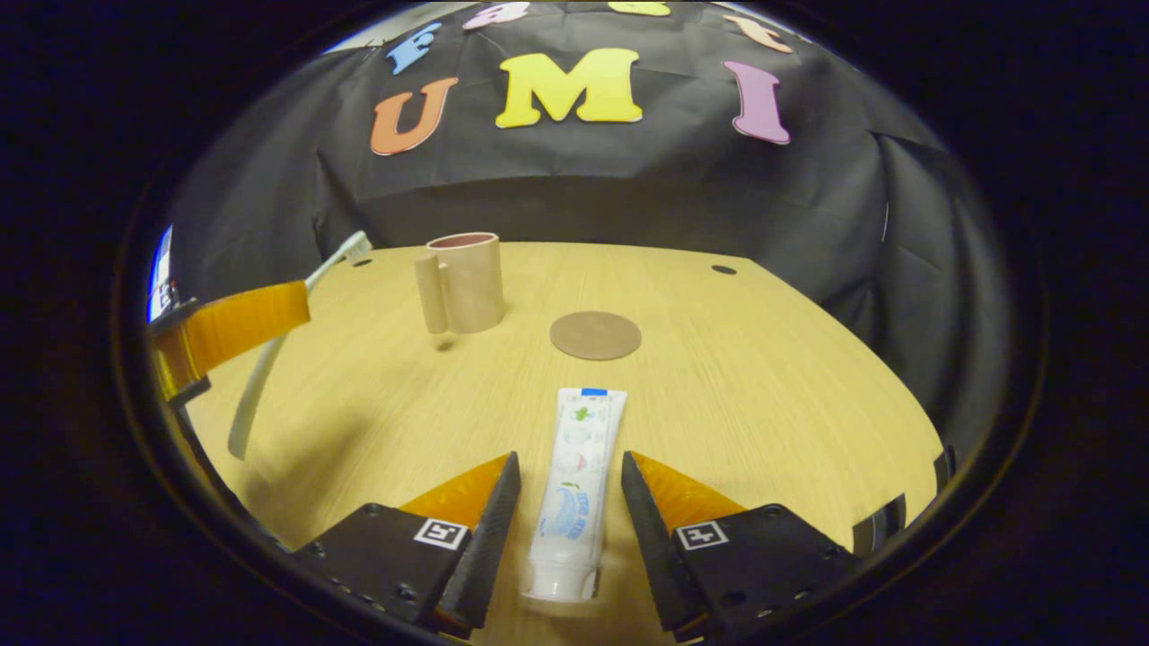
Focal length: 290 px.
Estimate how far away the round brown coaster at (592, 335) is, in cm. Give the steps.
Real span ≈ 8.8 cm
Opposite edges: (550, 336), (641, 336)
Span in pixels = 641 − 550 = 91 px
Distance = focal length × real span ÷ span in pixels = 290 × 8.8 ÷ 91 = 28.0 cm
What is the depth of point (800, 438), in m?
0.149
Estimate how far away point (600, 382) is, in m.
0.215
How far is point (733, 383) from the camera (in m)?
0.209
